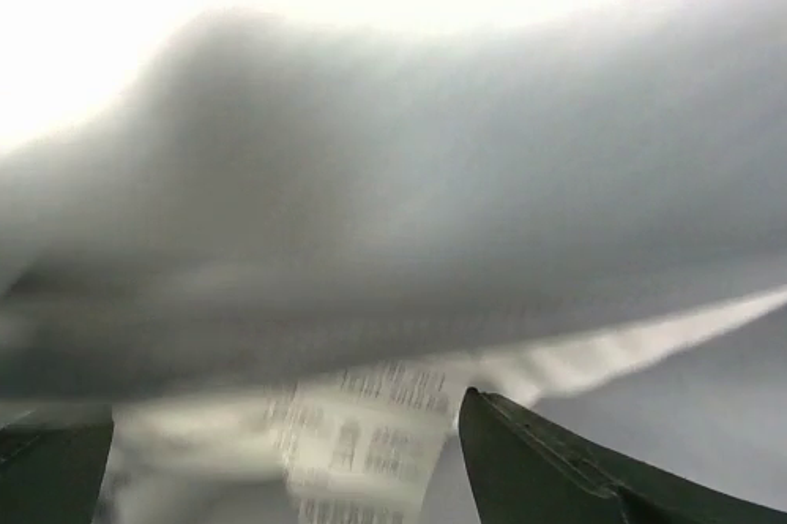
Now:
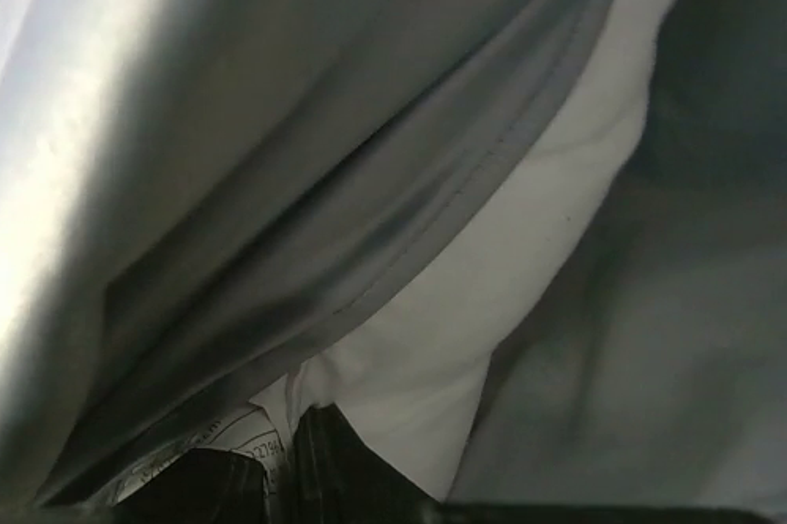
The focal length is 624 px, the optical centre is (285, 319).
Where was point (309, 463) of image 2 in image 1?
on the gripper
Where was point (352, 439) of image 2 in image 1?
on the gripper
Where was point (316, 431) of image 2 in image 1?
on the gripper
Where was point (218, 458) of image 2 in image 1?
on the gripper
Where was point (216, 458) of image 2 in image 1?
on the gripper
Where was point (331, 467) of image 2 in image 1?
on the gripper
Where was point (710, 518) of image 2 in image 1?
on the gripper
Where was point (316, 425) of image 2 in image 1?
on the gripper
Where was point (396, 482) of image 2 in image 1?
on the gripper
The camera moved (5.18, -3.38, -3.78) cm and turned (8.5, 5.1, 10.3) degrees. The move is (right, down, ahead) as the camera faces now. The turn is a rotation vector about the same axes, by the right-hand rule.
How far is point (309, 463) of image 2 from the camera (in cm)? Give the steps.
Same point in image 1: it moves with the camera, so can't triangulate
Depth by eye ~ 9.8 cm
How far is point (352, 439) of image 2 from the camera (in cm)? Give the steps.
Same point in image 1: it moves with the camera, so can't triangulate
Depth by eye ~ 10.7 cm
